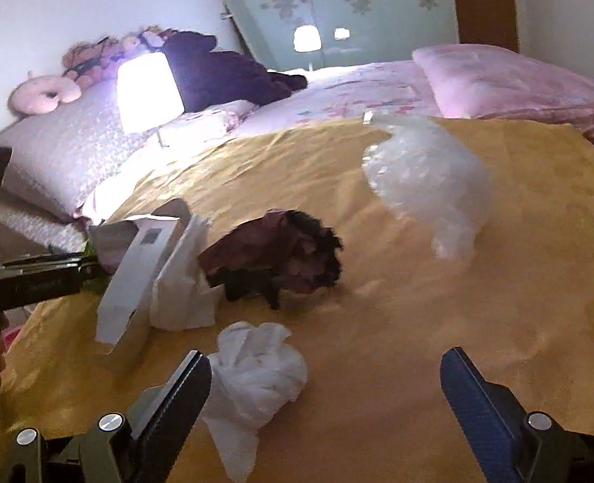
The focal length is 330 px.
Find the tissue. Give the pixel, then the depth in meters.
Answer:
(256, 378), 0.122 meters

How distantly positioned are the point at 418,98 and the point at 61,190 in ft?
3.948

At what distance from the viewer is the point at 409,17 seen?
107.93 inches

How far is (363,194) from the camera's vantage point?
265 mm

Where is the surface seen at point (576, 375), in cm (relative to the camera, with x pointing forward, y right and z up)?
(10.4, 12.8, -6.0)

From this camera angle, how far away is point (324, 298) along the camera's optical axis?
18.3 cm

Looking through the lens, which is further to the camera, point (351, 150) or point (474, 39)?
point (474, 39)

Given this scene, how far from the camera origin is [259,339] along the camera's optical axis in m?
0.137

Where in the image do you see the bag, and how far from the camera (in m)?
(429, 182), 0.182 m

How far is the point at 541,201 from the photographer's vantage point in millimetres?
211

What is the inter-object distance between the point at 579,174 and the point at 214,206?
358mm

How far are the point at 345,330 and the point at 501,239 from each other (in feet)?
0.397

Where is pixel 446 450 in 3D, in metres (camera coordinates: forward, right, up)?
(0.101, 0.057, -0.080)

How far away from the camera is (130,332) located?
0.162 meters

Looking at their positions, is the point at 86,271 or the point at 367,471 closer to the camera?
the point at 367,471

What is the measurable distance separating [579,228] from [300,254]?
0.202 metres

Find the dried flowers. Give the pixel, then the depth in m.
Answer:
[286, 250], 0.182 m

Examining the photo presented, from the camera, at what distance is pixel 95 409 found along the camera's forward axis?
0.486 ft

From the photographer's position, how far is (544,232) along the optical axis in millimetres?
185

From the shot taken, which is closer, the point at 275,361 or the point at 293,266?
the point at 275,361
